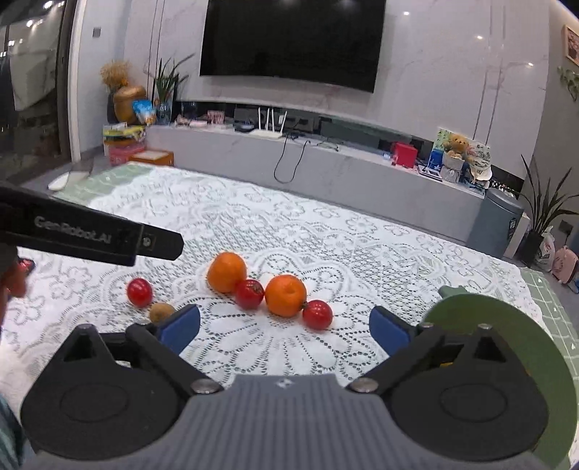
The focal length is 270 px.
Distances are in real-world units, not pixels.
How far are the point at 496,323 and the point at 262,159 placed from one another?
1573 millimetres

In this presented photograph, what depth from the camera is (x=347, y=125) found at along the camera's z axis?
5.339 ft

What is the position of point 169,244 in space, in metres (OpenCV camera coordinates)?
(-0.074, 0.001, 0.164)

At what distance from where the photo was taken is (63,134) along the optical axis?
178.7 centimetres

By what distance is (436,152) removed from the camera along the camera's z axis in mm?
1436

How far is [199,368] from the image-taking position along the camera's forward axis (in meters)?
0.21

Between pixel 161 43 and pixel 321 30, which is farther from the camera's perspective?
pixel 161 43

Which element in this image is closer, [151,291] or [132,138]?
[151,291]

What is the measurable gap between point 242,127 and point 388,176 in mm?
977

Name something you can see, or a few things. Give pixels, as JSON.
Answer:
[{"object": "lace cloth", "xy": [253, 224]}]

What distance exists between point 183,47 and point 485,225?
237.7 cm

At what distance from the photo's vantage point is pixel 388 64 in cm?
129.8

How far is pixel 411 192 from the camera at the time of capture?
1403 millimetres

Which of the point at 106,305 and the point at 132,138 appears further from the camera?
the point at 132,138

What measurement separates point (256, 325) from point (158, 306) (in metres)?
0.10

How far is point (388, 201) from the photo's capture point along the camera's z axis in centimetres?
147.3

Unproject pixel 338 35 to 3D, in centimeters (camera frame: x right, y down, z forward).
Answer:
(31.2, -122.6, 123.3)

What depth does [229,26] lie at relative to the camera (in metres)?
1.37
